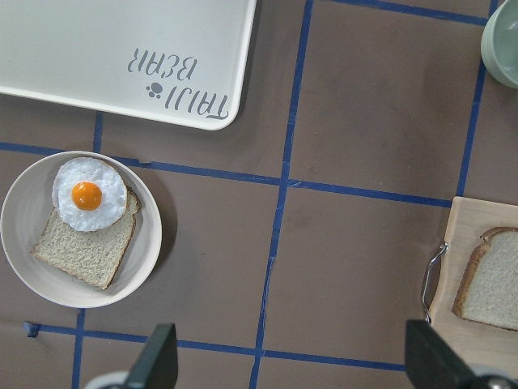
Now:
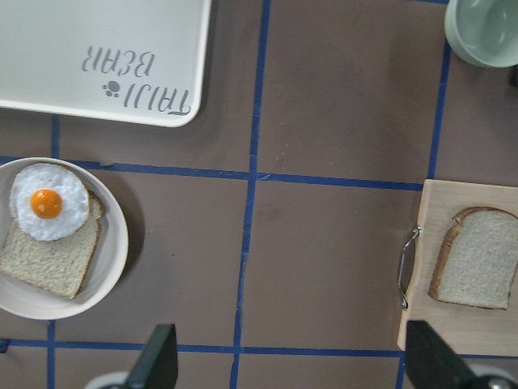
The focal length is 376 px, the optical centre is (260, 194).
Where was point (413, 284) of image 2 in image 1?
[438, 300]
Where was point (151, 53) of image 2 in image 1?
[194, 59]
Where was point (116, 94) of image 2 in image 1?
[159, 95]
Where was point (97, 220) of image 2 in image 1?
[133, 215]
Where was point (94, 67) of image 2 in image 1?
[139, 69]
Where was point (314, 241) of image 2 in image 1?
[340, 250]
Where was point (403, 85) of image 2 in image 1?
[437, 102]
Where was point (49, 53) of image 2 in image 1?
[100, 55]
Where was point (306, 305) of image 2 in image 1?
[328, 313]
